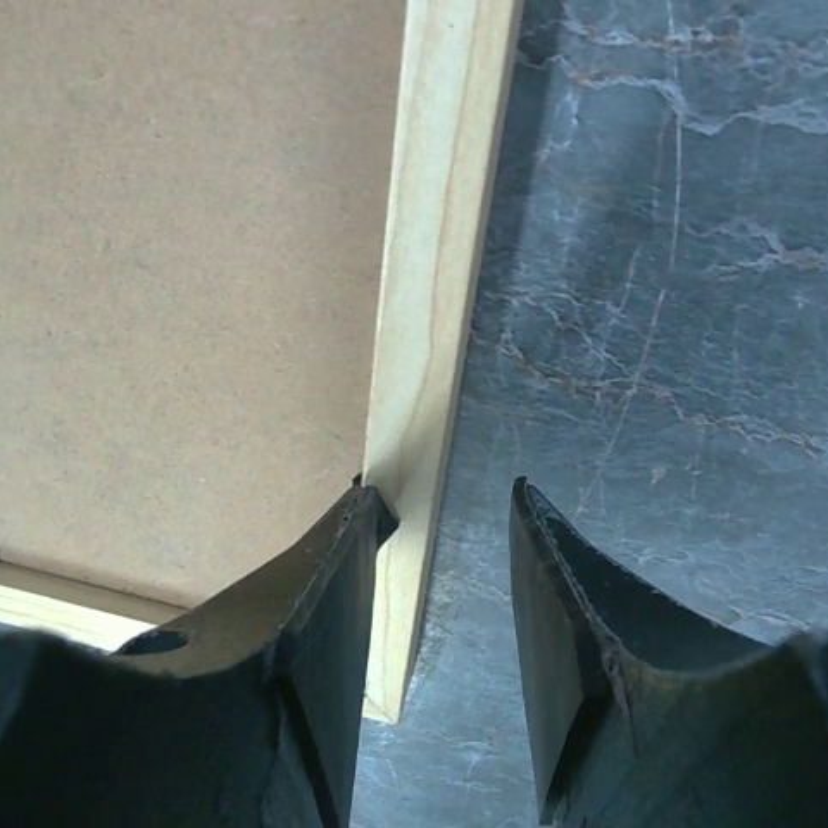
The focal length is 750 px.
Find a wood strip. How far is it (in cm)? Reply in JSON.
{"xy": [456, 59], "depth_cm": 11.7}
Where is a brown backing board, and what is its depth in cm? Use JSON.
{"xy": [59, 188], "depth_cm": 14.3}
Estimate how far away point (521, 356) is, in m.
0.148
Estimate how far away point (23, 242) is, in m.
0.150
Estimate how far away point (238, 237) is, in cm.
14.2
